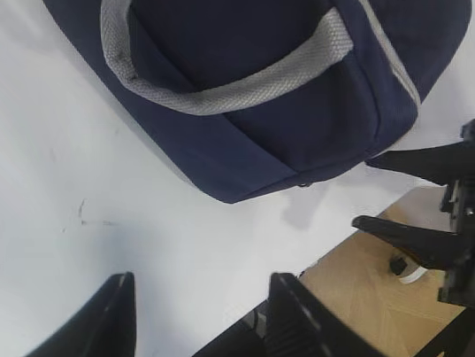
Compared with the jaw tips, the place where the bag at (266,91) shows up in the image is higher.
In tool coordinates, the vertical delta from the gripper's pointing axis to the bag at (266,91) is 1.6 inches up.
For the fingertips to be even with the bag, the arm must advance 4.9 inches.
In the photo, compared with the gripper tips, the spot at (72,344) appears lower.
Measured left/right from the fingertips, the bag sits 1.3 inches to the right.
